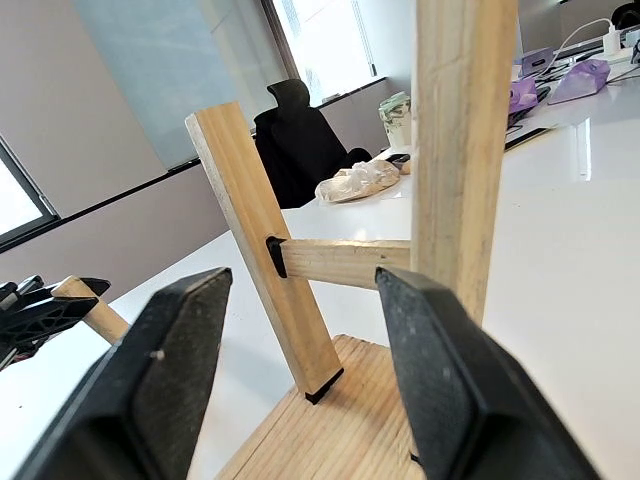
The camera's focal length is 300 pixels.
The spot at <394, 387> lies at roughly 20.5 cm from the camera.
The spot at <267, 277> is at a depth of 20.6 cm.
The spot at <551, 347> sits 21.1 cm from the camera.
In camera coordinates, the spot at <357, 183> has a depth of 67.8 cm.
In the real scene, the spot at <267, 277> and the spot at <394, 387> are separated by 11.4 cm, point to point.
